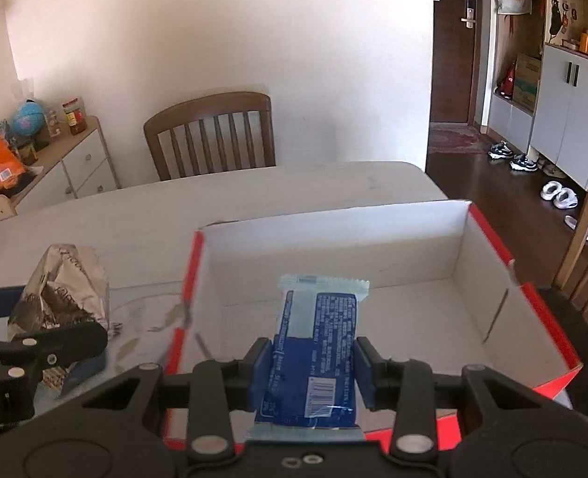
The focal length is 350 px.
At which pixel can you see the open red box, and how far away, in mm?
(526,300), 225 mm

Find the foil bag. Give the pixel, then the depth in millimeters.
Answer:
(62, 289), 152 millimeters

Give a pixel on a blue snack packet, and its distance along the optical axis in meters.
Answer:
[316,342], 0.142 meters

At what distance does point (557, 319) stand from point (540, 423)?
0.831 meters

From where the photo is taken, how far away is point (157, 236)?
0.517m

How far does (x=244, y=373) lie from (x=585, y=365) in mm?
806

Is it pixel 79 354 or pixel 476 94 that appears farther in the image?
pixel 476 94

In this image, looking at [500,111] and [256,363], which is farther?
[500,111]

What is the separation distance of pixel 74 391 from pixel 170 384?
0.328 metres

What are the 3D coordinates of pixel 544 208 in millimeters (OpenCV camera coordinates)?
(1521, -219, 1720)

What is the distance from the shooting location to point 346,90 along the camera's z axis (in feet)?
3.787

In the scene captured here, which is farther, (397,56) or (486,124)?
(486,124)

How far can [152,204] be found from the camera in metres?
0.596

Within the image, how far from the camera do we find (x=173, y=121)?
3.574 ft

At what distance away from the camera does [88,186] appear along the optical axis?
1.084 m

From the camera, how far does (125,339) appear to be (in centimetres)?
36.0

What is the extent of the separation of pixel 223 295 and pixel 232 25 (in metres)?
1.011

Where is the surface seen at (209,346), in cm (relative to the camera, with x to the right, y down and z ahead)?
(-7.4, 9.2, 28.5)

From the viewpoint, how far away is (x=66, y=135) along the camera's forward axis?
1.113 metres

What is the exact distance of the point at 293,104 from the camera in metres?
1.184
